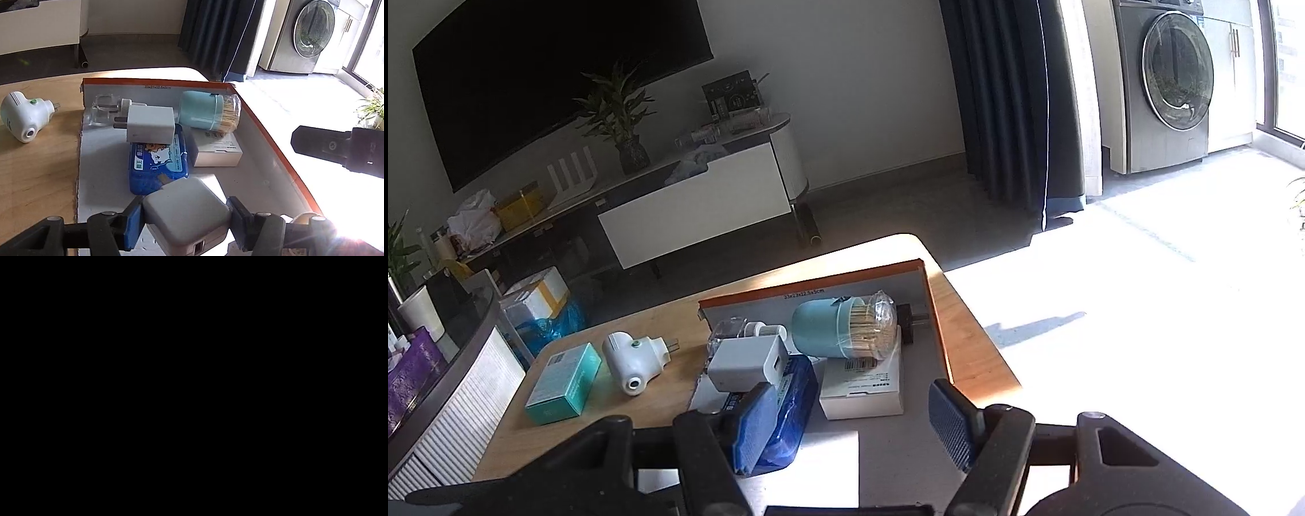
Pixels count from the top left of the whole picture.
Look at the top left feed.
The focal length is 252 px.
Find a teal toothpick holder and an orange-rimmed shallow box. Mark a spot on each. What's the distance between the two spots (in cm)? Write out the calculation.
Teal toothpick holder: at (208, 109), depth ≈ 28.5 cm
Orange-rimmed shallow box: at (271, 144), depth ≈ 29.0 cm
Offset in the image plane ≈ 8.7 cm
Depth offset = 29.0 - 28.5 = 0.5 cm
Distance = √(offset in the image plane² + depth offset²) = √(8.7² + 0.5²) = 8.7 cm
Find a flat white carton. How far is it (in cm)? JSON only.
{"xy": [217, 149], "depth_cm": 29.0}
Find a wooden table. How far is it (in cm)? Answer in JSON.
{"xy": [4, 185], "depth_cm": 21.9}
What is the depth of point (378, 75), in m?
1.962
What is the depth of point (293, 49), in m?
1.633
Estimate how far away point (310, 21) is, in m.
1.514
